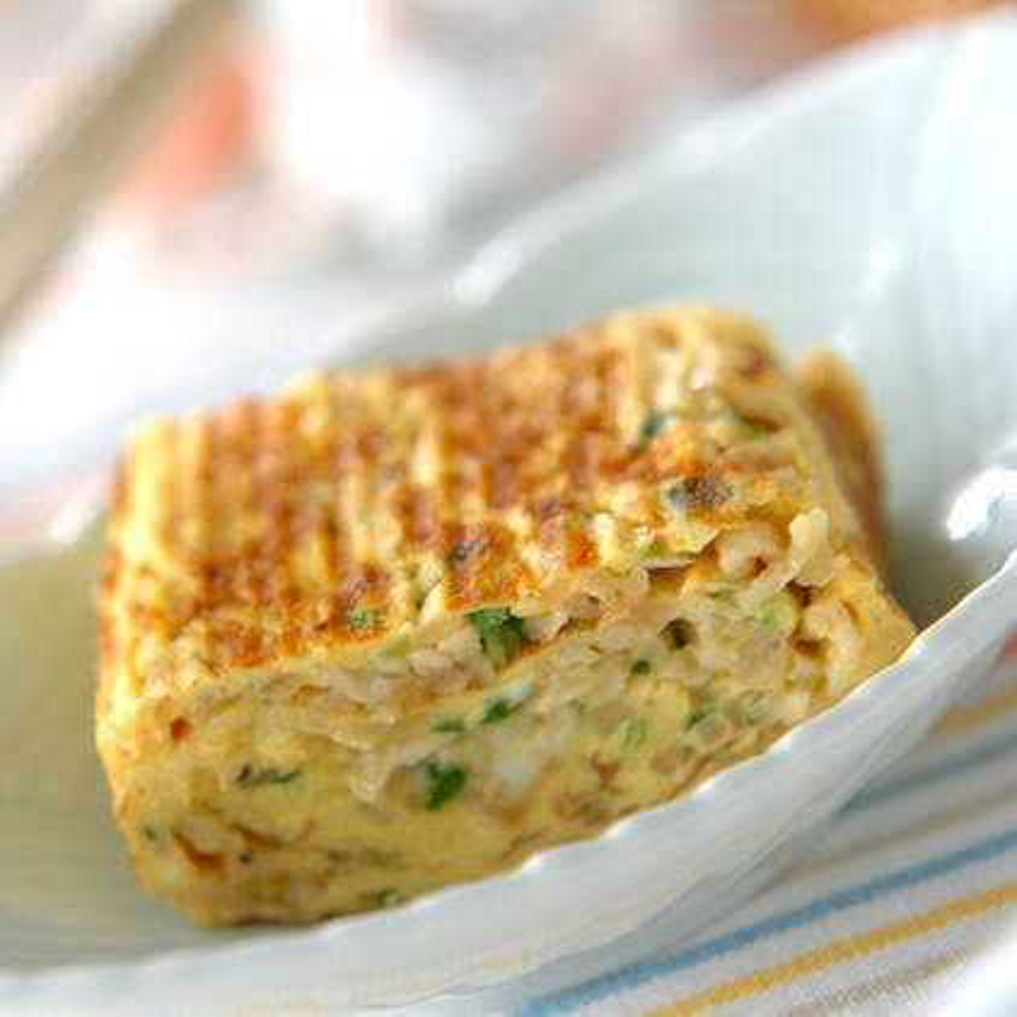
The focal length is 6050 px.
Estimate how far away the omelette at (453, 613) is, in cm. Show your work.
Edges: (93, 695), (881, 535)
True size ≈ 7.6 cm
Apparent size = √((881 − 93)² + (695 − 535)²) = 804 px
Depth = focal length × true size ÷ apparent size = 6050 × 7.6 ÷ 804 = 57.2 cm
